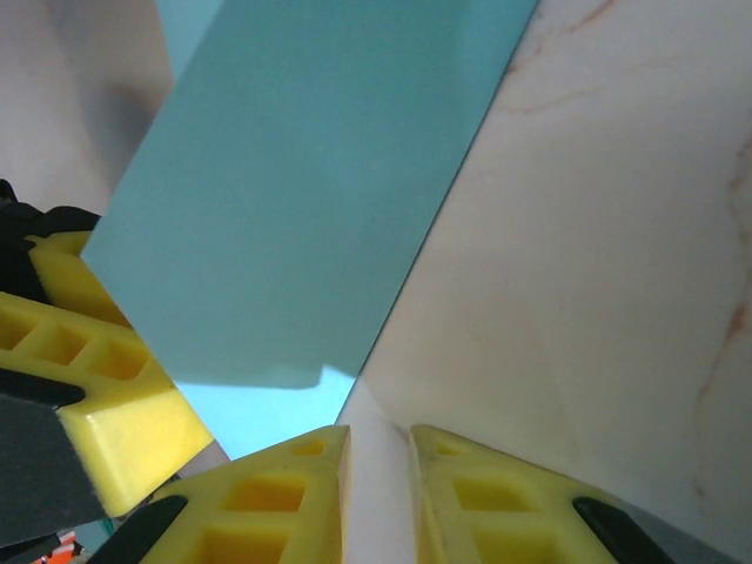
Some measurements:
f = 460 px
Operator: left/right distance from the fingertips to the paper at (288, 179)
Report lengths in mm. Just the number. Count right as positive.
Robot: -16
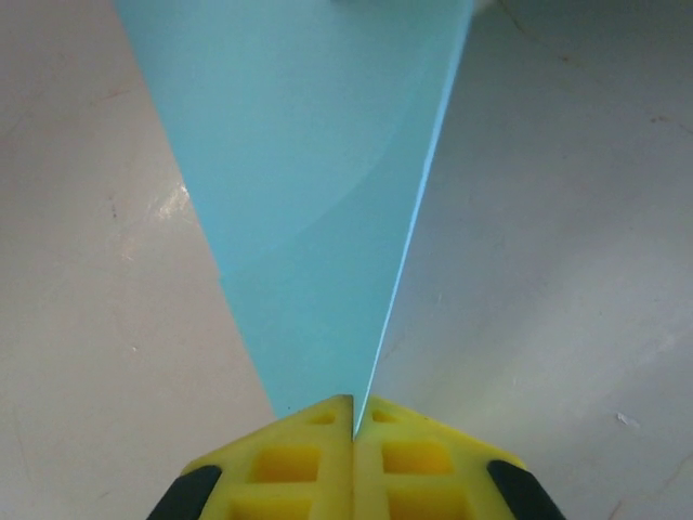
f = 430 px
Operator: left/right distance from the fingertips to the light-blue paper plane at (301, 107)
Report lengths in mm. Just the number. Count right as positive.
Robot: -14
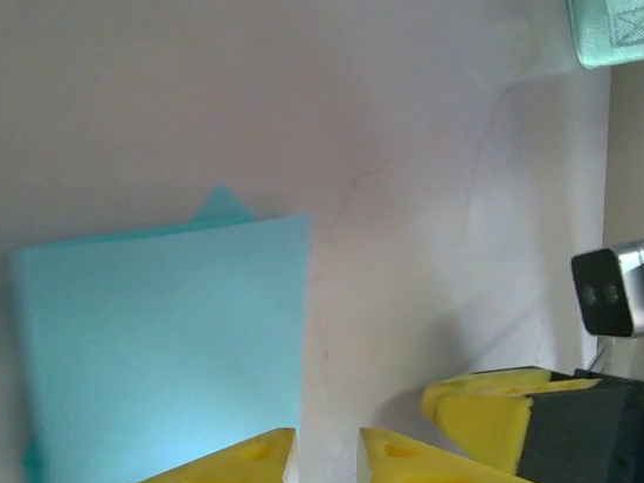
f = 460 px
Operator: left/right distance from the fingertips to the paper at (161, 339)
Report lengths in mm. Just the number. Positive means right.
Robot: -52
